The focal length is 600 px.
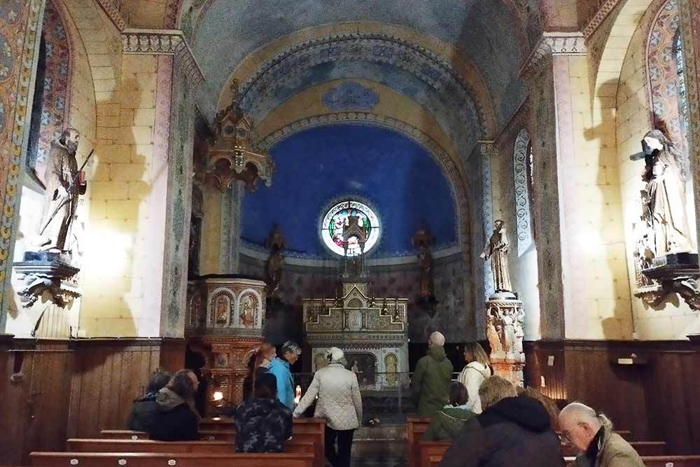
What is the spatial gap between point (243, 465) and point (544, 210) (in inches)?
278

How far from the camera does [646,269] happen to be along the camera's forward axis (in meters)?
7.66

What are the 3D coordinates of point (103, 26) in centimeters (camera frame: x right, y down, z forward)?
(-378, -317, 925)

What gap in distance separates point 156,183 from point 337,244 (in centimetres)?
1119

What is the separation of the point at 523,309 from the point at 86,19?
32.1ft

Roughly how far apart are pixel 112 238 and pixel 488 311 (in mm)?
7258

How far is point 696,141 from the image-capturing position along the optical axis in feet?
18.9

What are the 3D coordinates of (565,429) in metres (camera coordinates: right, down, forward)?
(1.27, 1.15, 3.56)

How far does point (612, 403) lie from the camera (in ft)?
28.5

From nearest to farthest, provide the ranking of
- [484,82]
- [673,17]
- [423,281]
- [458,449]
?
1. [458,449]
2. [673,17]
3. [484,82]
4. [423,281]

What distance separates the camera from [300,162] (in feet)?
64.6

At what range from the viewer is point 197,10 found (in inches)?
429

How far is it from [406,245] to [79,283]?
486 inches

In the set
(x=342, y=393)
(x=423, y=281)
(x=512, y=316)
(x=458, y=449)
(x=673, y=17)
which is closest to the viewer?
(x=458, y=449)

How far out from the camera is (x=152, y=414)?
5.74 meters

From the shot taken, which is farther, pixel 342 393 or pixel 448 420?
pixel 342 393

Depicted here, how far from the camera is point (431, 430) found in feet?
17.3

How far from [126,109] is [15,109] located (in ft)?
13.2

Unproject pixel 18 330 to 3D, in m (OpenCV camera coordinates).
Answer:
(-3.87, 1.13, 7.06)

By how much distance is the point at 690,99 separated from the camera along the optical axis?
5.87 meters

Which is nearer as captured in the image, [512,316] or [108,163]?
[108,163]

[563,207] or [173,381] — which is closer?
[173,381]

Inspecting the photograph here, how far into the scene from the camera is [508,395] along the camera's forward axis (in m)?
3.85
